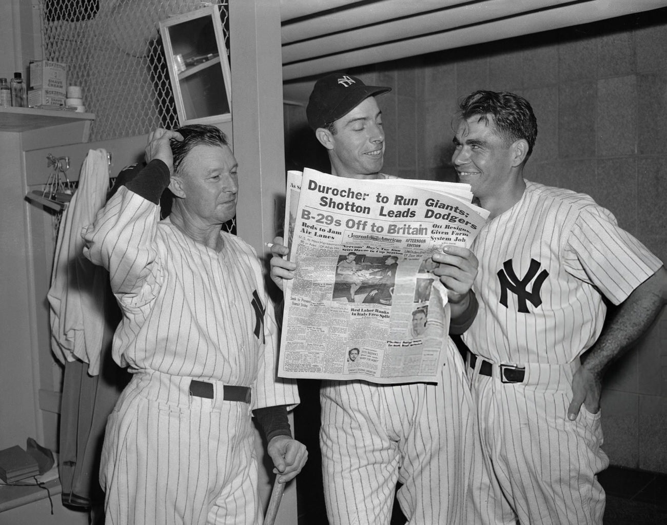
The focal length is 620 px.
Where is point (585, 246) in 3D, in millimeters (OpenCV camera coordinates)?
(658, -42, 1618)

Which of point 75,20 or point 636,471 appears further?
point 636,471

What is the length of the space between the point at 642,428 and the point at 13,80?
3706 mm

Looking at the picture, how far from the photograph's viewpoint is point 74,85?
2.61 metres

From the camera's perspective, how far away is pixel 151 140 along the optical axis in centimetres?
151

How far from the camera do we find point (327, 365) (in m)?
1.50

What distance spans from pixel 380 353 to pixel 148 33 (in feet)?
4.88

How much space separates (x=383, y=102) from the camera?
165 inches

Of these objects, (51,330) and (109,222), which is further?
(51,330)

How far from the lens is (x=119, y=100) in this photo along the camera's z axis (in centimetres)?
244

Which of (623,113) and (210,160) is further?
(623,113)

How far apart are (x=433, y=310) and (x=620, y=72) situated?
2.78m

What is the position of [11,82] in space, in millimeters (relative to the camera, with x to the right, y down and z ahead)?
(-1335, -747, 2570)

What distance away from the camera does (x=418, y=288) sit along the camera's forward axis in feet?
4.94

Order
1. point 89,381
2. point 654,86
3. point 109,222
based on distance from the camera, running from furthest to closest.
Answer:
point 654,86
point 89,381
point 109,222

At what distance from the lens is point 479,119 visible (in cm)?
178

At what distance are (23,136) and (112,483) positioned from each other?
75.0 inches

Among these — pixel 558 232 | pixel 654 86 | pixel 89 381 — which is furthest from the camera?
pixel 654 86

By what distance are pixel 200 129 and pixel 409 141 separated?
2834 millimetres

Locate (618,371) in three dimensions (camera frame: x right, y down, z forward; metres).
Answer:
(1.68, 0.64, 3.67)

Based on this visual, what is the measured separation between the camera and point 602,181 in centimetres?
372

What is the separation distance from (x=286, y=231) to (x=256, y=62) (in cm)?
63

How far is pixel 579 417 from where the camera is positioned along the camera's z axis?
169cm
